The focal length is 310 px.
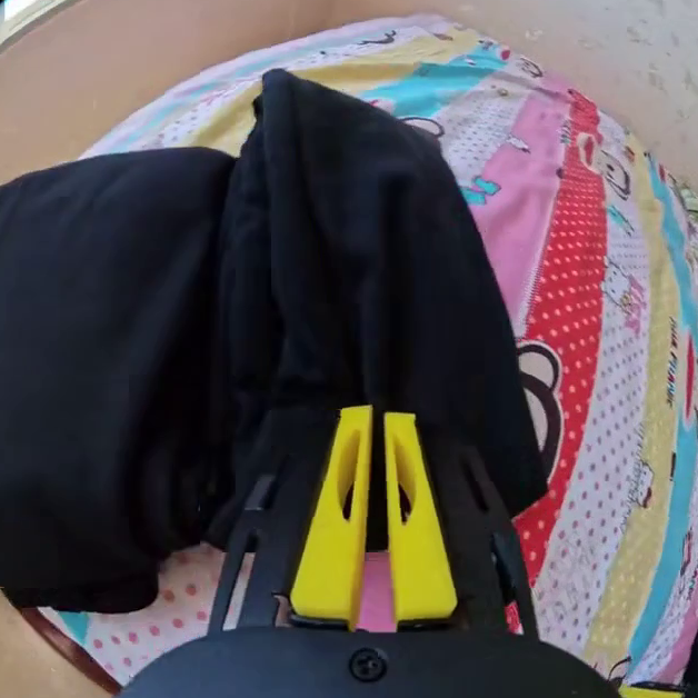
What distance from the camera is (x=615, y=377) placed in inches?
11.27

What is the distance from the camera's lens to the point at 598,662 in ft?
0.491

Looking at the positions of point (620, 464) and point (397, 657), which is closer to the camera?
point (397, 657)

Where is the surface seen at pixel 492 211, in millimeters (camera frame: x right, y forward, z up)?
(164, 341, 172)

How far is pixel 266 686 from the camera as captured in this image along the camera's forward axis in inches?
1.25

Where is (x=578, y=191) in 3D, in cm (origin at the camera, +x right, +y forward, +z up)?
(36.3, 41.1, 28.7)

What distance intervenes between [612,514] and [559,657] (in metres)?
0.328

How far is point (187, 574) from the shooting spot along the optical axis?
0.168 metres

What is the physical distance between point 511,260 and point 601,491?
0.268 m

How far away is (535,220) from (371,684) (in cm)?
45.5

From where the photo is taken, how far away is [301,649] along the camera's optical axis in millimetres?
39

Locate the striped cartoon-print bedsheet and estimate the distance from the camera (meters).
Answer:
[611, 366], 0.291 meters

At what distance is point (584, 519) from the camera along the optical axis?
8.55 inches

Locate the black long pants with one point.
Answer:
[178,321]

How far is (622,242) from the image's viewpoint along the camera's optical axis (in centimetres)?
38.6

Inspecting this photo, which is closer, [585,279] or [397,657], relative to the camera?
[397,657]

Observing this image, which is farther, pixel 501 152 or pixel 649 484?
pixel 501 152

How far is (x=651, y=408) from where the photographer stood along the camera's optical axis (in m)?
0.288

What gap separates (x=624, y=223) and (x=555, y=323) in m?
0.361
